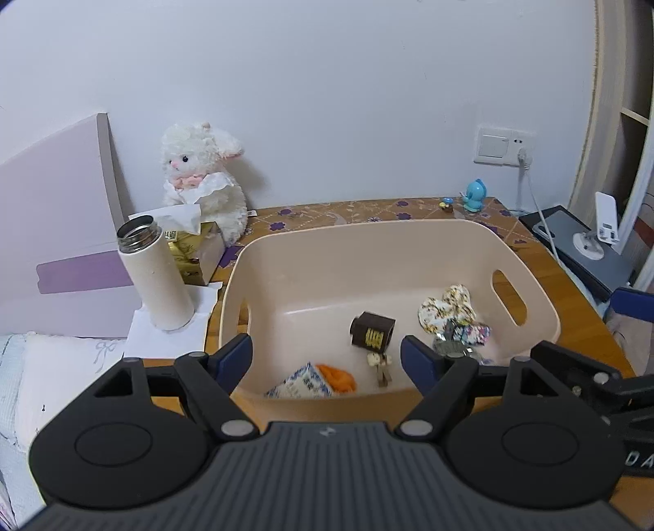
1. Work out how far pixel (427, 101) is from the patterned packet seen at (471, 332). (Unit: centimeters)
45.5 cm
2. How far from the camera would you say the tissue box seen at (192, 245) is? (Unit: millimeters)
432 mm
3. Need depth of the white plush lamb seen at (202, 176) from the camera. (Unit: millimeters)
472 mm
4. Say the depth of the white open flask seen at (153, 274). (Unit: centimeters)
32.3 cm
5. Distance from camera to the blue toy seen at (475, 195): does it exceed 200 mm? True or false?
true
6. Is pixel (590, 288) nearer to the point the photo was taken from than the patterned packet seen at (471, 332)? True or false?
false
